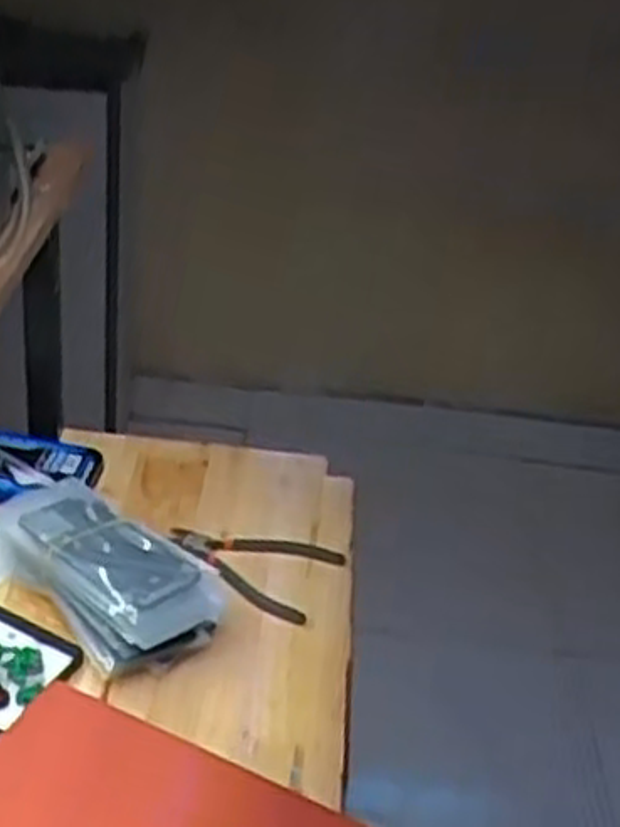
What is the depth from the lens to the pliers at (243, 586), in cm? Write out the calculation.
Edges: (169, 531), (346, 564)
Physical size across the view ≈ 15.8 cm
Size in the image = √((346 − 169)² + (564 − 531)²) = 180 px
Focal length ≈ 1170 px
Depth = focal length × physical size / size in the image = 1170 × 15.8 / 180 = 102.7 cm
